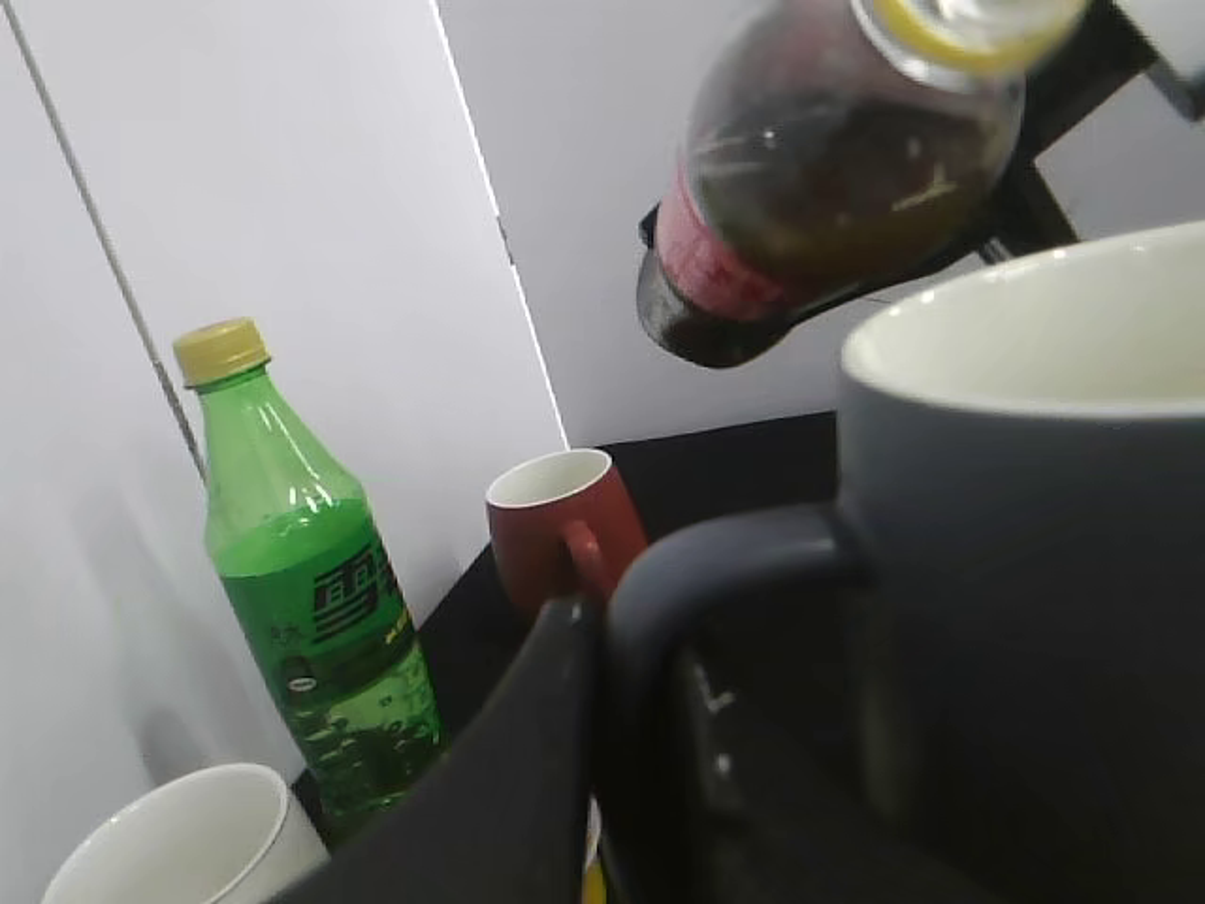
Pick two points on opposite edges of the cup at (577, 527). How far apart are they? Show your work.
Real size ≈ 8.0 cm
Opposite edges: (493, 552), (635, 511)
Apparent size = sqrt((635 - 493)^2 + (552 - 511)^2) = 148 px
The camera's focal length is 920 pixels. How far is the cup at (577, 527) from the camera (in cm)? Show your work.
Depth = focal length * real size / apparent size = 920 * 8.0 / 148 = 49.7 cm
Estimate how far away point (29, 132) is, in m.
0.380
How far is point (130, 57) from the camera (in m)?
0.431
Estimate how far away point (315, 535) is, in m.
0.326
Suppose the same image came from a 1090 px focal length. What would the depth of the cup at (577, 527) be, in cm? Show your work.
Depth = focal length * real size / apparent size = 1090 * 8.0 / 148 = 58.9 cm
